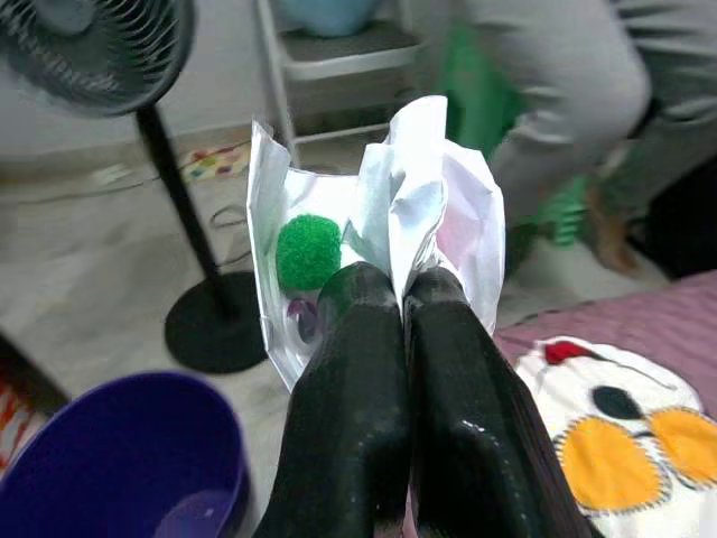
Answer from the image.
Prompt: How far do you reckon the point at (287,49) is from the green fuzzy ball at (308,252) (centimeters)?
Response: 122.0

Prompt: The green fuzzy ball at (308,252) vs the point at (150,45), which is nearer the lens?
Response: green fuzzy ball at (308,252)

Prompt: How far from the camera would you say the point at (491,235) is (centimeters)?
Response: 11.6

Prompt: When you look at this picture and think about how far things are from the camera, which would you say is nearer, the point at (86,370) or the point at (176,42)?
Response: point at (176,42)

